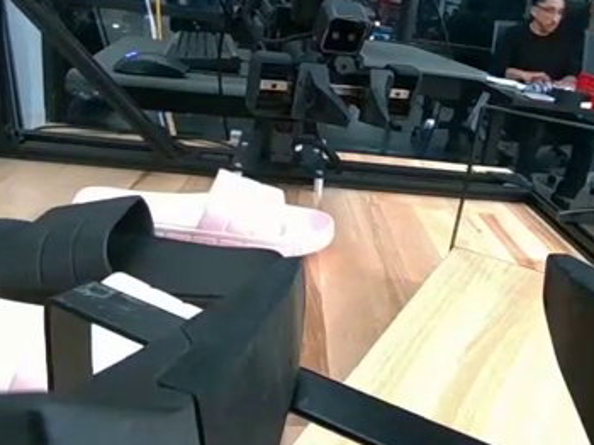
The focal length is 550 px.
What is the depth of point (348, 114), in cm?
56.5
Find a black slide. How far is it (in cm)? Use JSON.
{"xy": [28, 260], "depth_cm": 39.6}
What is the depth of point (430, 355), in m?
0.34
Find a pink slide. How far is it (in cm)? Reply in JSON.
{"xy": [240, 216], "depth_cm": 51.2}
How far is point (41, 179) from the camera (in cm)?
63.9
